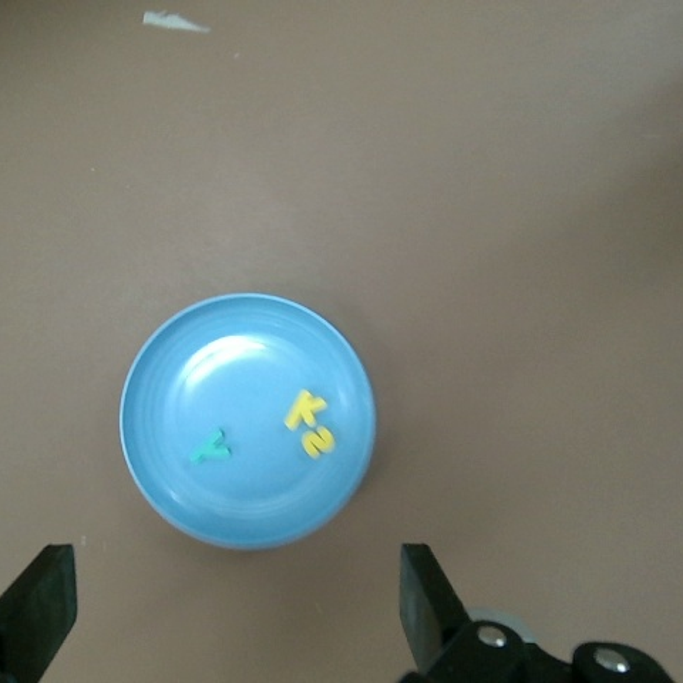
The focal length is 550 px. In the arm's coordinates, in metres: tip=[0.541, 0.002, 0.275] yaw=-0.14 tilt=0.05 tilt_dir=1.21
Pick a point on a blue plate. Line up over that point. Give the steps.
Blue plate: pixel (246, 413)
Where the gripper would land: (259, 411)
Error right in the image ≈ -0.010 m
Error up in the image ≈ -0.001 m
Image right, in the arm's axes = (cos(yaw), sin(yaw)) = (cos(-0.14), sin(-0.14)) = (0.990, -0.140)
Image up, in the arm's axes = (-sin(yaw), cos(yaw)) = (0.140, 0.990)
Move = error right · image right + error up · image up = -0.010 · (0.990, -0.140) + (-0.001) · (0.140, 0.990) = (-0.010, 0.000) m
New position = tip + move = (0.541, 0.002) + (-0.010, 0.000) = (0.531, 0.002) m
Length of the move = √((-0.010)² + 0.000²) = 0.010 m
Lined up to begin with (within 0.02 m)? 0.010 < 0.02, so yes
